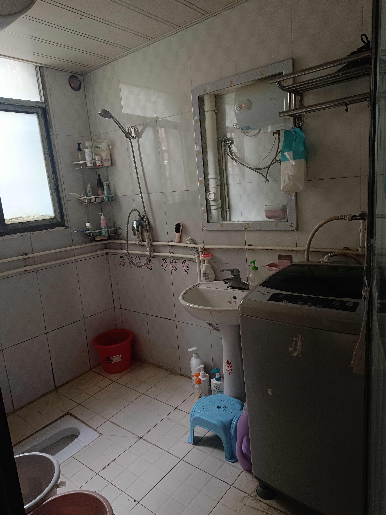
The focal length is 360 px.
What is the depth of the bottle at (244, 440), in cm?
172.8
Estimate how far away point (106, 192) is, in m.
2.631
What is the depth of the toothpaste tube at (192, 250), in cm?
228.2
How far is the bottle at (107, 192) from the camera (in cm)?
265.6
